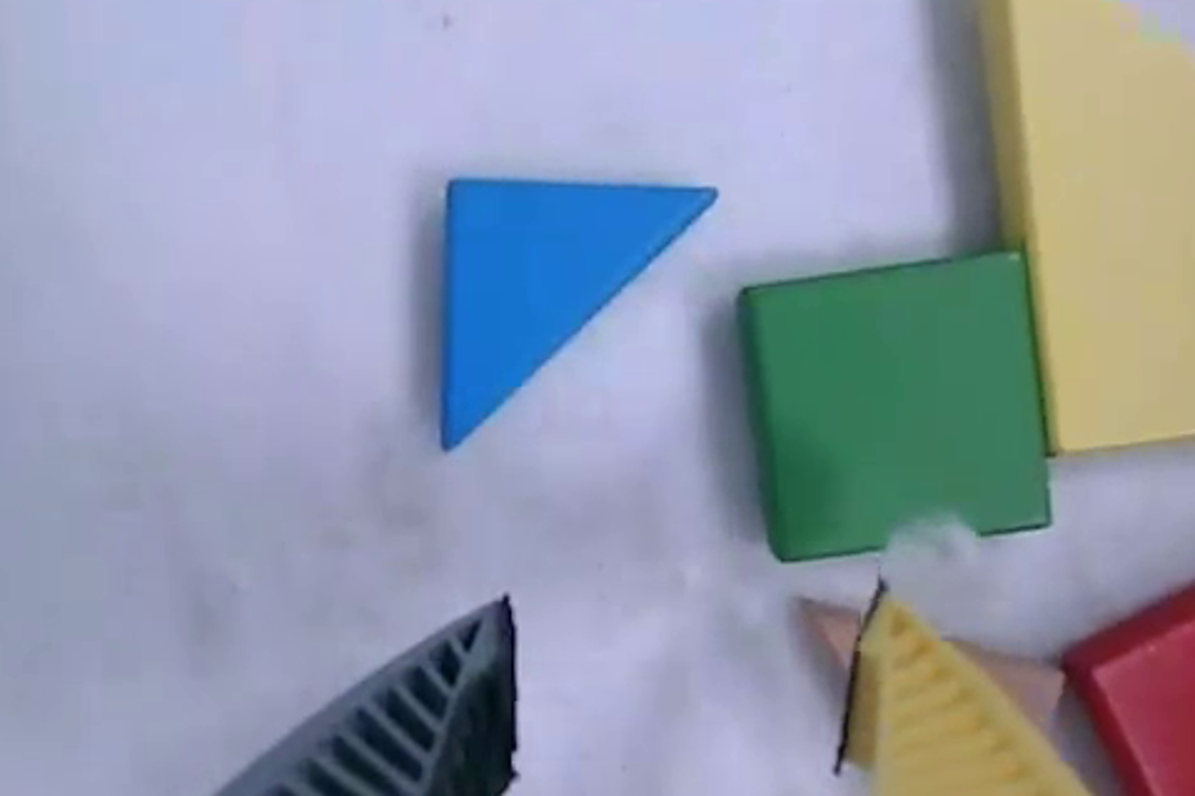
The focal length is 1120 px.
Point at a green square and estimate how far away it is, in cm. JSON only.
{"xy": [894, 405], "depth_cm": 14.2}
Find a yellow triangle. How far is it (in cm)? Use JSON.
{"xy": [1181, 245], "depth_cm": 14.1}
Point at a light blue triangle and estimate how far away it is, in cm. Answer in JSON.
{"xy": [535, 280], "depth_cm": 14.2}
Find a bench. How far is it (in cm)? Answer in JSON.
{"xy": [86, 218], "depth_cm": 15.2}
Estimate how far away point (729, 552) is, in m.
0.152
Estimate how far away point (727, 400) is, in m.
0.151
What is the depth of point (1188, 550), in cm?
15.0
